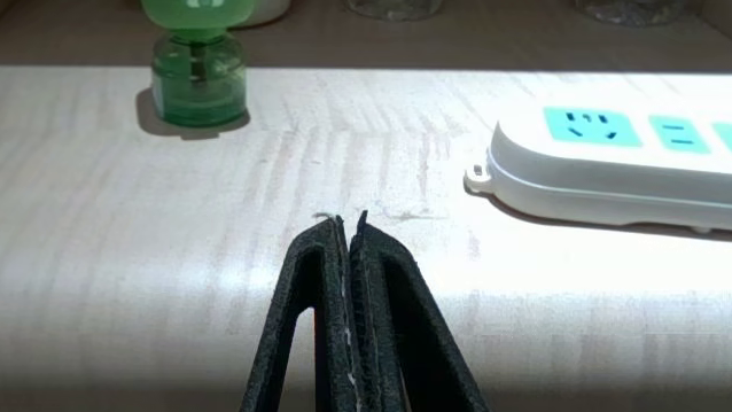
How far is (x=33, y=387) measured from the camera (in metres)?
0.250

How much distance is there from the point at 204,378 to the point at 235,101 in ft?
0.500

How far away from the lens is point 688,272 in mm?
285

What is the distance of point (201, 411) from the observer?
0.853 feet

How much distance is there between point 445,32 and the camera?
0.492 meters

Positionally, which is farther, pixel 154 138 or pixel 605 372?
pixel 154 138

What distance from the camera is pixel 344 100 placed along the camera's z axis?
39.2cm

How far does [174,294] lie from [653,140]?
0.189 m

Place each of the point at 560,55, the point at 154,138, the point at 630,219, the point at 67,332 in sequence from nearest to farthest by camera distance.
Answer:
the point at 67,332 < the point at 630,219 < the point at 154,138 < the point at 560,55

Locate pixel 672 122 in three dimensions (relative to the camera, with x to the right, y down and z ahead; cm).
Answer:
(12.1, -3.2, 31.5)

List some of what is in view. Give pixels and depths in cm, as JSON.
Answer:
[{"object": "white power strip", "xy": [727, 170], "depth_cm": 28.8}]

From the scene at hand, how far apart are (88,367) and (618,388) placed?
7.36 inches

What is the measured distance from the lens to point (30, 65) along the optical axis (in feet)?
1.329

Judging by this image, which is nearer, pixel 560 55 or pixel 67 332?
pixel 67 332

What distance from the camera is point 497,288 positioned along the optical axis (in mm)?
269

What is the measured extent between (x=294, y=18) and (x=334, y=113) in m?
0.153

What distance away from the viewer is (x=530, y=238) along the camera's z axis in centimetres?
29.2

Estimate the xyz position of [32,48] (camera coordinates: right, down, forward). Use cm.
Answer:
(-19.6, -9.3, 42.9)
